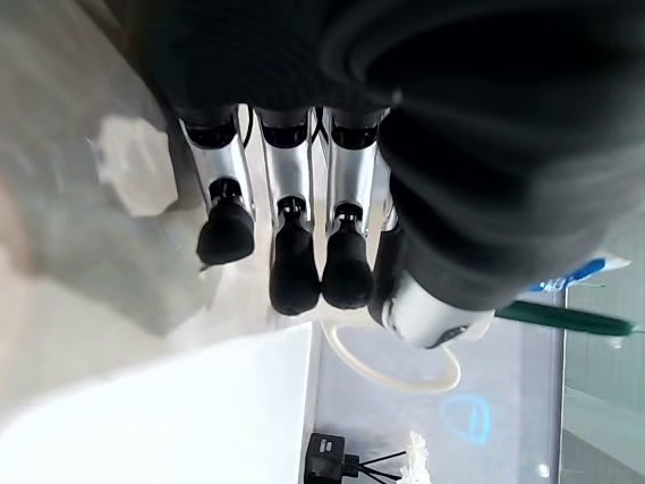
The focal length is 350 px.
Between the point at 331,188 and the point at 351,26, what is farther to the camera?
the point at 331,188

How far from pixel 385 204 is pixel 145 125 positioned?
9.0cm

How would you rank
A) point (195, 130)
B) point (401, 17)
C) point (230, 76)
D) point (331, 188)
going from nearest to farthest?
point (401, 17), point (230, 76), point (195, 130), point (331, 188)

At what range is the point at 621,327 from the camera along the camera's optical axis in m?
0.153

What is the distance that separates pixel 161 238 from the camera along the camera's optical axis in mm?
87

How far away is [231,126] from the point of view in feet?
0.306

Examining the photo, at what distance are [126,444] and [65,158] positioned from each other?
83mm

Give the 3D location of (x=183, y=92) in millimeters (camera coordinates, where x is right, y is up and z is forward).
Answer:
(-27, 28, 70)

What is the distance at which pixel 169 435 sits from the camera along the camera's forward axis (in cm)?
12.0

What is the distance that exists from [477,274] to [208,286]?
100 millimetres

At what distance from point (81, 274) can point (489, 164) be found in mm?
76

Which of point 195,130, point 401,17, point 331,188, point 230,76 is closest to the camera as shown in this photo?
point 401,17

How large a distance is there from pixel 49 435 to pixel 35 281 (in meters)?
0.036

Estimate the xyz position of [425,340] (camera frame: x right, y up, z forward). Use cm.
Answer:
(3.2, -3.1, 10.8)

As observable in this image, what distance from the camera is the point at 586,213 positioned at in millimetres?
49

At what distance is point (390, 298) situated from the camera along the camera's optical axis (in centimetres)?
11.0

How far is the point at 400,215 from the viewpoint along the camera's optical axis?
7.1 centimetres

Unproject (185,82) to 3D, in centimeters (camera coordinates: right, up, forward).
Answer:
(-2.5, 2.9, 6.7)

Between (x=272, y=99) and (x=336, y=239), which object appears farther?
(x=336, y=239)

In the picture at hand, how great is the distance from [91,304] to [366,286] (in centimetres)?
8.0

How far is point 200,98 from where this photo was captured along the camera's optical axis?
70 millimetres

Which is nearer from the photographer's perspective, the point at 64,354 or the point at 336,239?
the point at 64,354

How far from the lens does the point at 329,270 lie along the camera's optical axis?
13.1 cm
